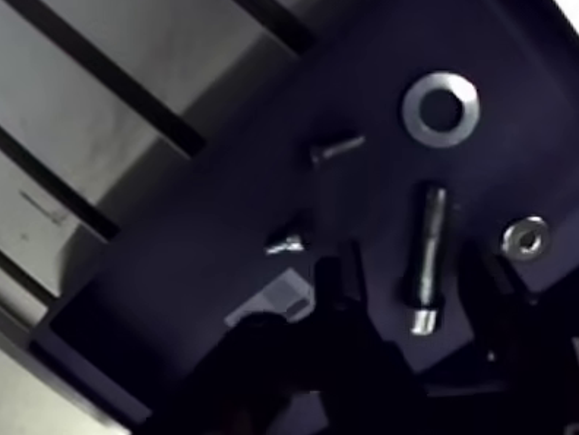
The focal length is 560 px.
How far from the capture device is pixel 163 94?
0.577ft

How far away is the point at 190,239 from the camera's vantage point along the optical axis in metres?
0.19

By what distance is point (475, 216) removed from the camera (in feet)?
0.58

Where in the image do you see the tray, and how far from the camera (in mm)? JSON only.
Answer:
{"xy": [544, 131], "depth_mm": 163}

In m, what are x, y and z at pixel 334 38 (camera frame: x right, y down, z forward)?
(0.013, -0.052, 0.156)

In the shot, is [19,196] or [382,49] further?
[19,196]

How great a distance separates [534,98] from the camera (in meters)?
0.16

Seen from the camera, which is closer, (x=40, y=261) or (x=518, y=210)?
(x=518, y=210)

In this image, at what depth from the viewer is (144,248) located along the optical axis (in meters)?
0.20

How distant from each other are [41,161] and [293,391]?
127 mm

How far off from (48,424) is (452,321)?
19.8 cm

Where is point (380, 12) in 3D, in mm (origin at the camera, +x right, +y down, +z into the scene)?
(26, -59, 152)

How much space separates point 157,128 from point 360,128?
68 mm

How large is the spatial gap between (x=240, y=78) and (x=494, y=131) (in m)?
0.08

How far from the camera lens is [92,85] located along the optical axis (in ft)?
0.58

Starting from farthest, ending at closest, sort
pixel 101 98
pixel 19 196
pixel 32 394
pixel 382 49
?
pixel 32 394 > pixel 19 196 > pixel 101 98 > pixel 382 49

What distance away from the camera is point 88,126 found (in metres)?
0.18

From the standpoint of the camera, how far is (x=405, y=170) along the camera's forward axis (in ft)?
0.57
